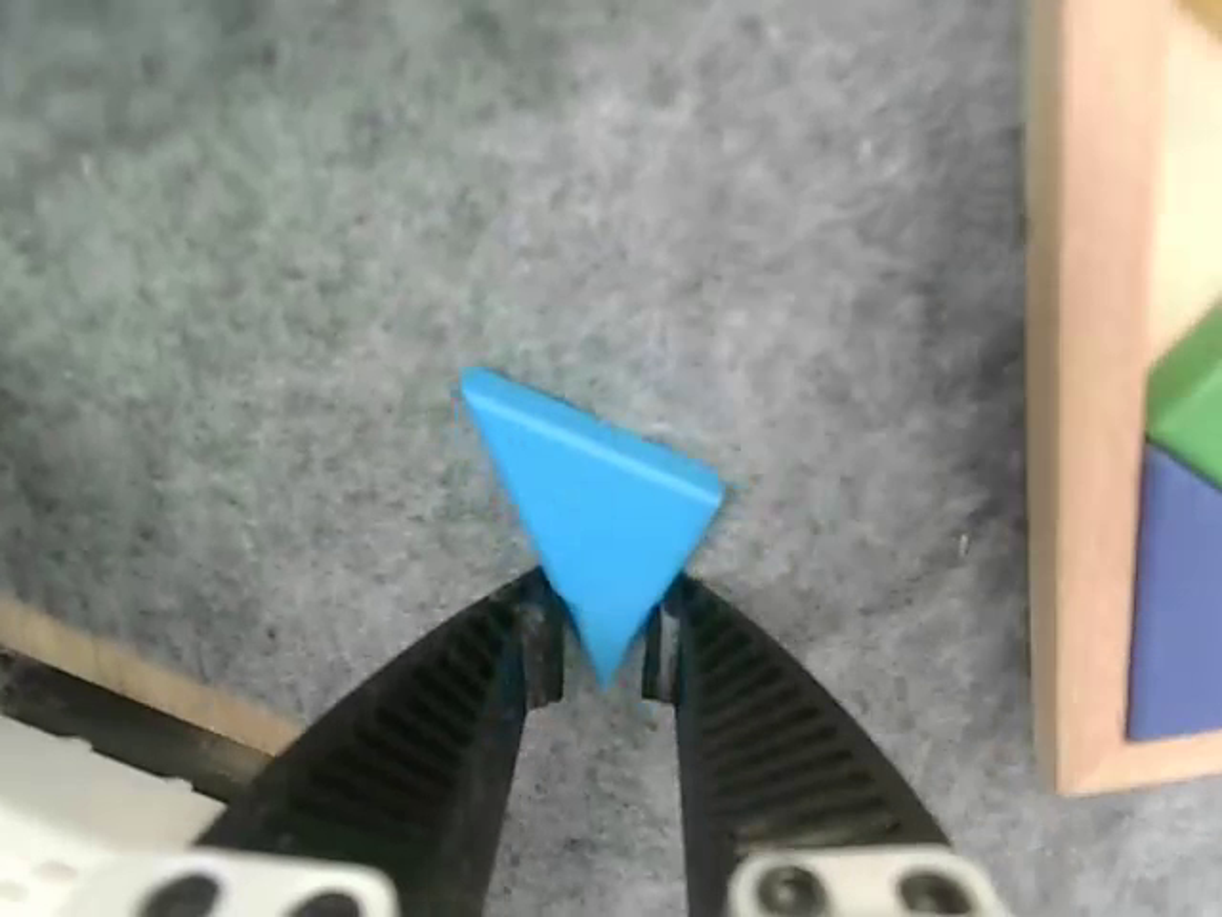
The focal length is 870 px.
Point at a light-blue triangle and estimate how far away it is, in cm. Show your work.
Position in the image: (596, 501)
Edge pixels: (526, 530), (682, 453)
Size in the image = √((682 - 526)² + (530 - 453)²) = 174 px
Real size ≈ 2.3 cm
Depth = focal length · real size / size in the image = 870 · 2.3 / 174 = 11.5 cm
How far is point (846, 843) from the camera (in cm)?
7.9
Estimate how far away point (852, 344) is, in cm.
10.7
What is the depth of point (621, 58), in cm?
9.2
